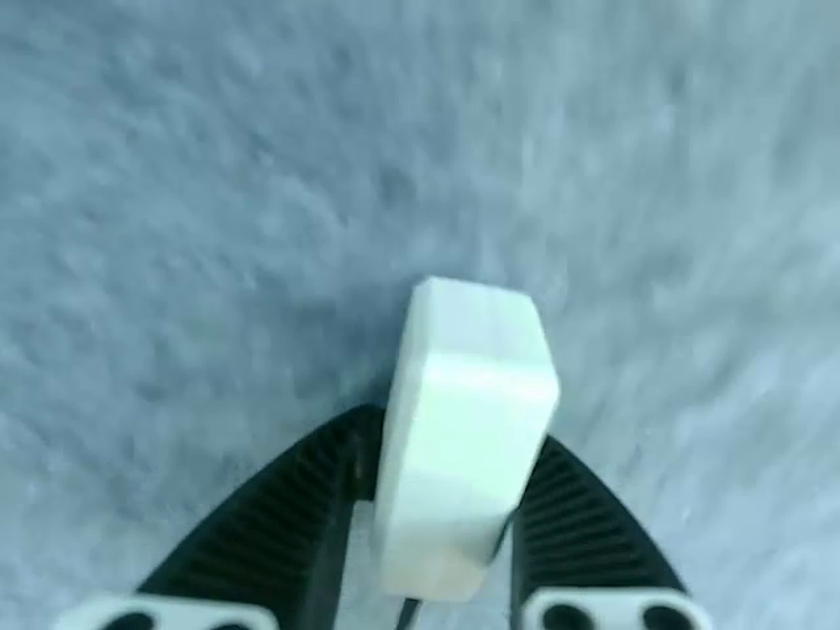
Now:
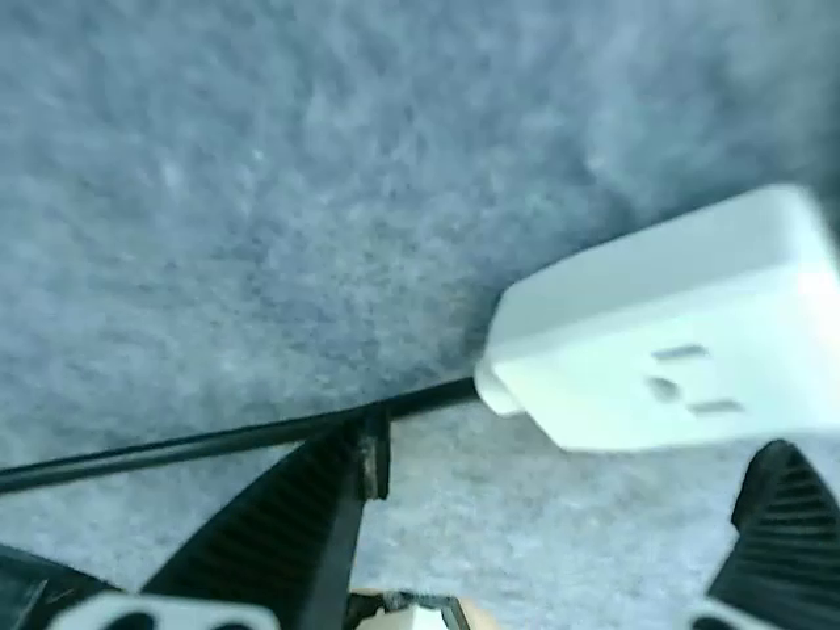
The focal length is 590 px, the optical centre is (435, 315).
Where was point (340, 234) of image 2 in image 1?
out of view
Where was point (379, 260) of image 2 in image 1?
out of view
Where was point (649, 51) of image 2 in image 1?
out of view
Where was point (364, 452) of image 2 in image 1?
on the gripper
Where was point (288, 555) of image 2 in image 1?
on the gripper
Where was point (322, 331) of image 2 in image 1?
out of view
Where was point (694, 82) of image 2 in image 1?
out of view
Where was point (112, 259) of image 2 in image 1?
out of view
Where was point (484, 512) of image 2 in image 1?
out of view
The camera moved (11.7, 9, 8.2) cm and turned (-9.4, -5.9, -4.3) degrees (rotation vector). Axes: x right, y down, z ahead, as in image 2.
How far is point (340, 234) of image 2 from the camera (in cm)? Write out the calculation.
Match in image 1: out of view, so can't triangulate
Depth ≈ 9.4 cm
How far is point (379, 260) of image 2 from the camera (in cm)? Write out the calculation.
Match in image 1: out of view, so can't triangulate
Depth ≈ 9.7 cm
